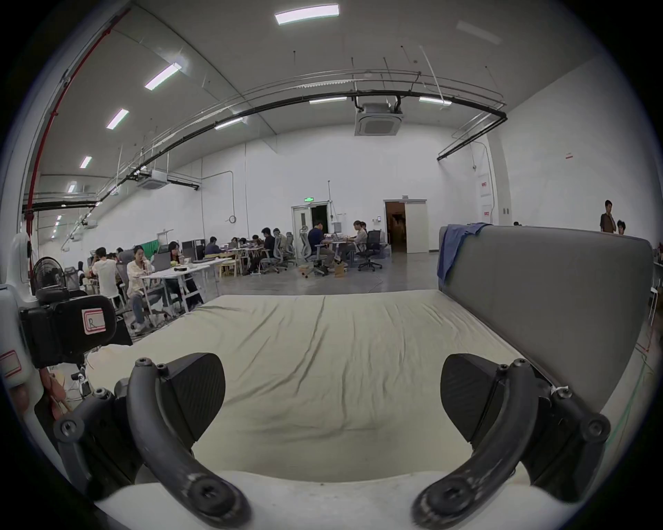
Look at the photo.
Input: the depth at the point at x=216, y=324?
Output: 1074 mm
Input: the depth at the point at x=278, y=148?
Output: 6953 mm
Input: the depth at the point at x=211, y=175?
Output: 7358 mm
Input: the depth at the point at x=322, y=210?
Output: 7253 mm
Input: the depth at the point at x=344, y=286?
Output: 3663 mm
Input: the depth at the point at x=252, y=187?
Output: 7321 mm
